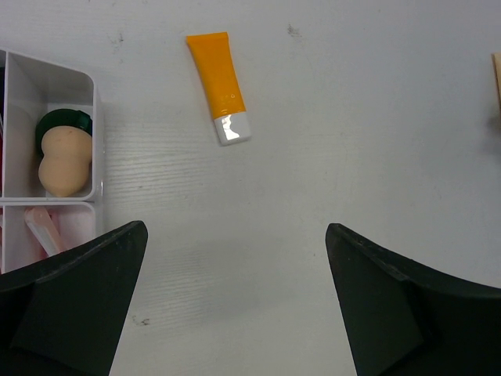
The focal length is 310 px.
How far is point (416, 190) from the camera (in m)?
0.41
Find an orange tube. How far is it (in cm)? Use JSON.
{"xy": [221, 89], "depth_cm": 30.7}
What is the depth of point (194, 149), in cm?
31.3
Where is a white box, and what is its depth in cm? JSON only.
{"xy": [95, 117], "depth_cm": 21.8}
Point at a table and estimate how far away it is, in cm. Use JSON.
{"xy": [352, 157], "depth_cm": 38.0}
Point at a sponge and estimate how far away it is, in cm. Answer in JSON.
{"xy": [62, 164], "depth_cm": 21.8}
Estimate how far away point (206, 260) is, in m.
0.31
